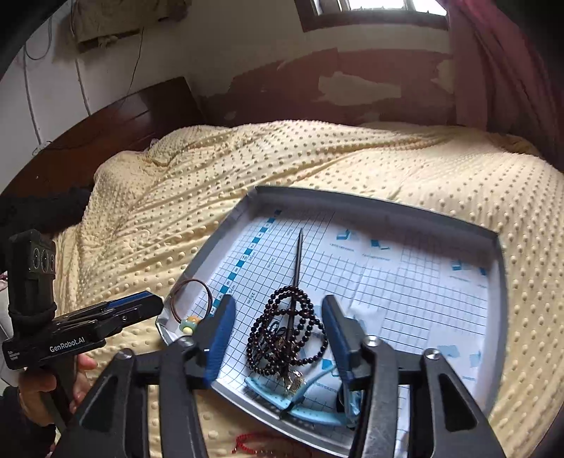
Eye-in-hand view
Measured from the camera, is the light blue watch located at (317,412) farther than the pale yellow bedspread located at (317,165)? no
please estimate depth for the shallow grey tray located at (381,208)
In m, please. 0.232 meters
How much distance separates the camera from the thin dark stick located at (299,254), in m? 0.245 meters
